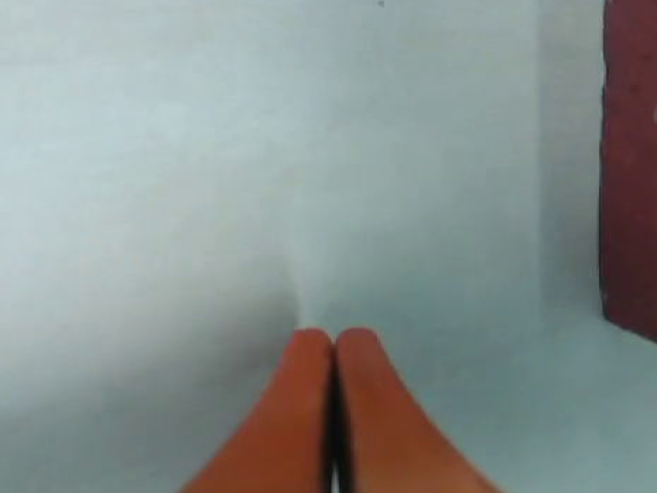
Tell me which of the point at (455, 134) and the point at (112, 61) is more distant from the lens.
the point at (455, 134)
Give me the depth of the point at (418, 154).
roughly 0.139m
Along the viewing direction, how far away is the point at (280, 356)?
roughly 0.137m
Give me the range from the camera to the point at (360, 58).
roughly 0.128m
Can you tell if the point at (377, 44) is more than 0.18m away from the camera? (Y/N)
N
